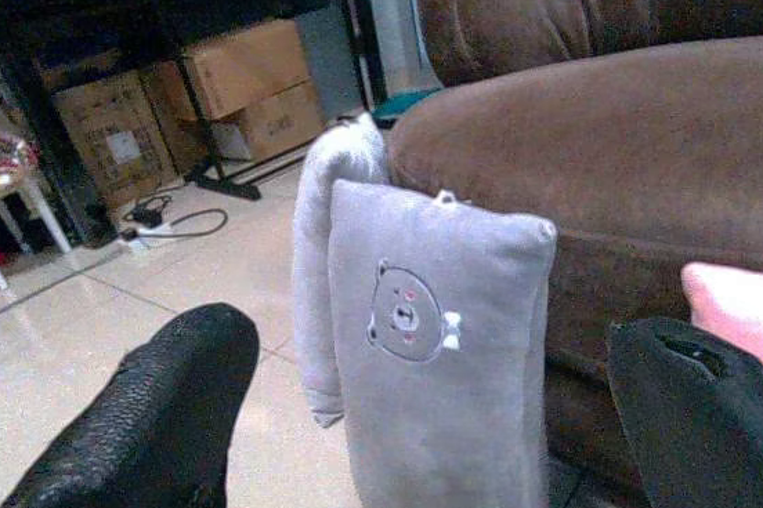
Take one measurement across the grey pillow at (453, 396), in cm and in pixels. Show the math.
Physical span: about 19.7 cm
Edges: (342, 395), (543, 398)
Span in the image = sqrt((543 - 342)^2 + (398 - 395)^2) = 201 px
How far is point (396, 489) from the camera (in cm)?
54.9
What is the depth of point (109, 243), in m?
1.70
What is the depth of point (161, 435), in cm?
6.5
